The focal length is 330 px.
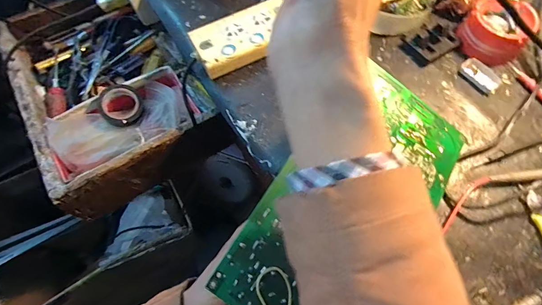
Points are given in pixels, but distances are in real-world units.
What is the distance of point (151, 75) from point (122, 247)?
0.62 m

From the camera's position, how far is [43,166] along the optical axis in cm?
47.3

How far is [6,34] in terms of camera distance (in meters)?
0.61

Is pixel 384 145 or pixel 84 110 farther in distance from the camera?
pixel 84 110

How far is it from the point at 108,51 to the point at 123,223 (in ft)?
1.89

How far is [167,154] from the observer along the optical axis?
511 mm

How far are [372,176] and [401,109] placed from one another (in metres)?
0.21

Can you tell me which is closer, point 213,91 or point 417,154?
point 417,154

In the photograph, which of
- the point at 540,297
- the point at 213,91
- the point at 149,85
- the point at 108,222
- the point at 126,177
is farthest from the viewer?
the point at 108,222

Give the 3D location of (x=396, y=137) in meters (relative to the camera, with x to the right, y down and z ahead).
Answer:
(0.132, -0.016, 0.341)

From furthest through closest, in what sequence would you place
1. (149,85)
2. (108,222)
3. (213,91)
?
(108,222) > (149,85) > (213,91)

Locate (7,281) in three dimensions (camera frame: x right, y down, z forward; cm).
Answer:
(-68.1, 33.4, 89.3)

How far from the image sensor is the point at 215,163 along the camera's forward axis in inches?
37.01

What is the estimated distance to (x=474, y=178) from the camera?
1.228 feet

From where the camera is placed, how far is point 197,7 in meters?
0.51

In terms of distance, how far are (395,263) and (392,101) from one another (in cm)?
22.5

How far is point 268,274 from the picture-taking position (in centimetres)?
27.3

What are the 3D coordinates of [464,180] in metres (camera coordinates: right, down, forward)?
(0.223, 0.032, 0.374)

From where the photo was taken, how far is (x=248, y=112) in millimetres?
424

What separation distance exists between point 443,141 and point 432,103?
7.8 centimetres

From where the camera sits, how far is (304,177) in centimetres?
18.7

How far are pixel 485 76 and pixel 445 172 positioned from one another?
0.573 ft

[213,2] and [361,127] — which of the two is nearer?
[361,127]
